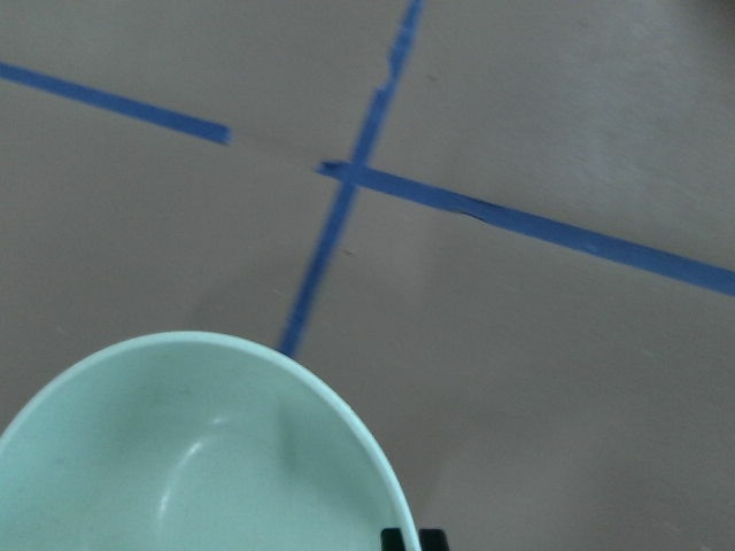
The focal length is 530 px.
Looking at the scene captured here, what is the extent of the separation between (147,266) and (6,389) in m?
0.108

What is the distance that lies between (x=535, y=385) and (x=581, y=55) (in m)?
0.158

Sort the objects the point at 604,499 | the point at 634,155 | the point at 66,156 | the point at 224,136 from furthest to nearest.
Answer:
the point at 66,156 → the point at 224,136 → the point at 634,155 → the point at 604,499

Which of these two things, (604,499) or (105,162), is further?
(105,162)

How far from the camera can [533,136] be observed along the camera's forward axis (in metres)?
0.252

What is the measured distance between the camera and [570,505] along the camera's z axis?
0.214m

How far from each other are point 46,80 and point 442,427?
330 mm

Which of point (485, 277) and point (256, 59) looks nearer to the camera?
point (485, 277)

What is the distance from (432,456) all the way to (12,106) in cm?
34.5

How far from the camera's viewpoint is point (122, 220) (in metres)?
0.304

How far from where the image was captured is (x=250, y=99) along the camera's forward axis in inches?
11.79

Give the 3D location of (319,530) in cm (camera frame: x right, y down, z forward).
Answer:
(-1.8, 9.5, 19.7)

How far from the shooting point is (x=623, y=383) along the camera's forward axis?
0.219 m

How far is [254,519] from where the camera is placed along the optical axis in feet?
0.657

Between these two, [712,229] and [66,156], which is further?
[66,156]

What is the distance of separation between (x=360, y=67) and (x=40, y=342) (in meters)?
0.236

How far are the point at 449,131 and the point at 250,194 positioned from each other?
0.109 meters

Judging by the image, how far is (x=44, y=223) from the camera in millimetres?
319

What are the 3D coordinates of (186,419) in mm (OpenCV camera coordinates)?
(-68, 55, 200)

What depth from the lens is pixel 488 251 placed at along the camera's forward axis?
0.246m

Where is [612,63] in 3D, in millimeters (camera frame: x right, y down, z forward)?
(115, -99, 251)

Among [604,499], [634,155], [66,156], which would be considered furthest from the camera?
[66,156]

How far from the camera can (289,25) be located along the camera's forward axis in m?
0.304
